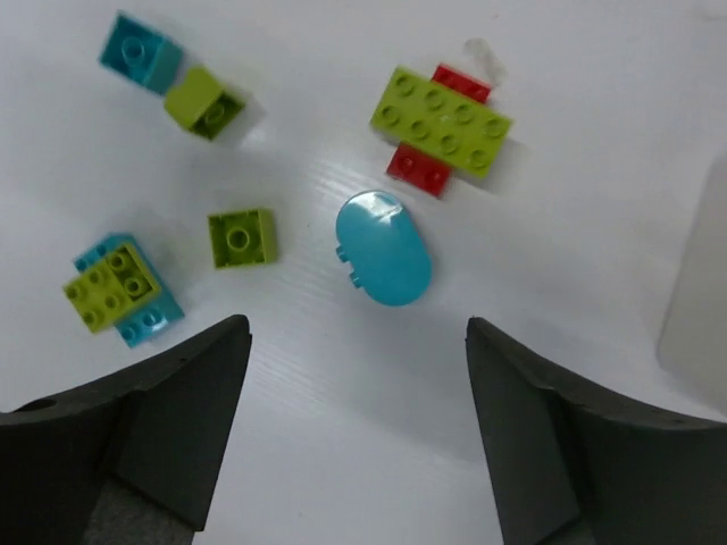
Question: So which is further, point x=486, y=397 or point x=569, y=162?
Answer: point x=569, y=162

Question: Guess how far the rounded cyan brick near x=383, y=246 is from the lens. I need it in mm.
Answer: 232mm

Question: How far is point x=39, y=233 from where the picture was taken (mm)?
Answer: 284mm

Question: Estimate the camera's range to point x=437, y=175. I need it in mm.
Answer: 237mm

Question: the depth at point x=163, y=516 (mm)?
Answer: 89mm

